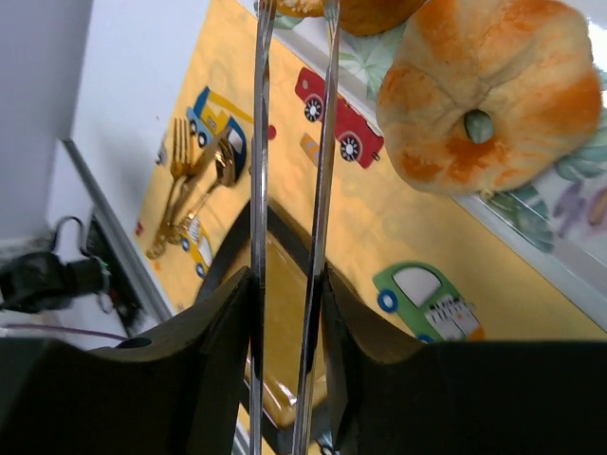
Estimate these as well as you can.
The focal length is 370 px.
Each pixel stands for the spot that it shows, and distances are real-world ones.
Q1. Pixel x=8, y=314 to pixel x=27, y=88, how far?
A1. approx 38.1 cm

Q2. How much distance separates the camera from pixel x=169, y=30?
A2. 43.6 cm, roughly.

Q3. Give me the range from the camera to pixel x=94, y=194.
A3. 64.2 cm, roughly.

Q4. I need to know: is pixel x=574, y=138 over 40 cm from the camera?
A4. No.

